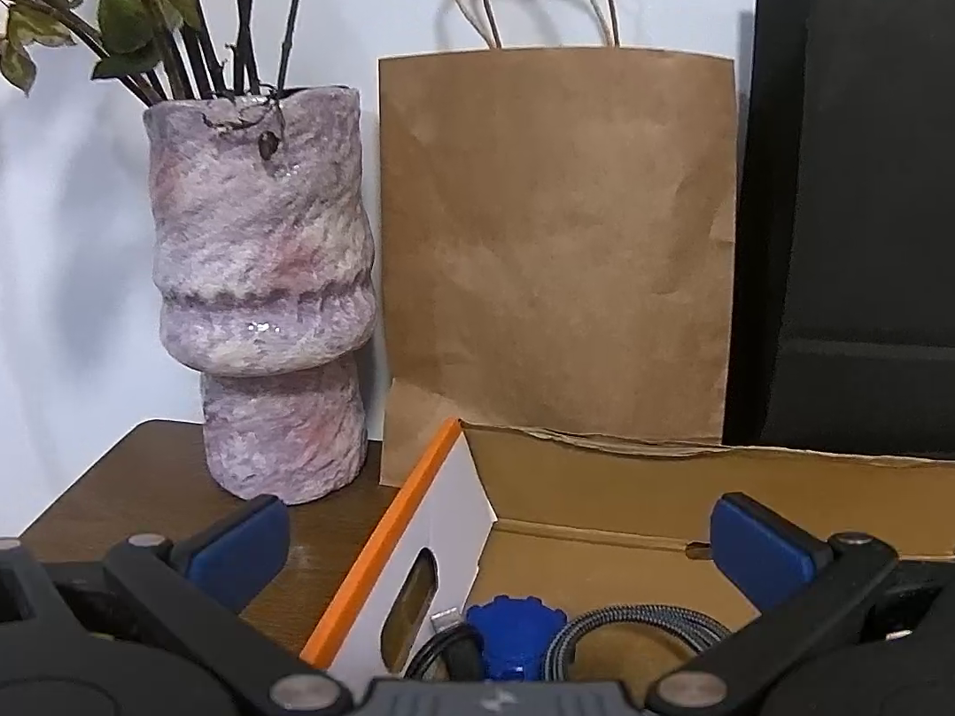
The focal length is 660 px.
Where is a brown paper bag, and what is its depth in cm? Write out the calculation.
Pixel: (561, 190)
Opposite edges: (382, 195), (734, 193)
Size in the image = sqrt((734 - 382)^2 + (195 - 193)^2) = 352 px
Physical size ≈ 20.6 cm
Depth = focal length * physical size / size in the image = 660 * 20.6 / 352 = 38.6 cm
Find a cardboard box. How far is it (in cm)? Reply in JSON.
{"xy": [571, 522], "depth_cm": 36.4}
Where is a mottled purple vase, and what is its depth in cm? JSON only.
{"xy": [256, 186], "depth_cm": 30.8}
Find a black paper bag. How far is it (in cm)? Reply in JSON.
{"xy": [945, 154], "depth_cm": 27.6}
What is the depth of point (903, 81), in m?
0.269
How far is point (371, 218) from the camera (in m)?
0.412
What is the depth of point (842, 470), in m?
0.318
